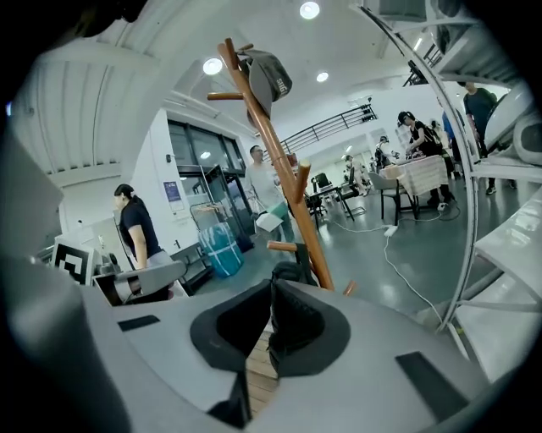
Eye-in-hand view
**Check which of pixel (241, 204) and pixel (179, 204) is farther from the camera.**
pixel (241, 204)

**Is the separation between pixel (244, 233) and the camera under 200 centimetres?**
no

**Report the depth value at pixel (362, 189). Report lengths in centimeters. Round it. Spell it out.**
three hundred sixty-one centimetres

**What's the camera's distance to pixel (196, 156) in centimeters? Round it. Spell it out.**
three hundred forty centimetres

**Is pixel (197, 254) less than 100 centimetres from the camera?**
no

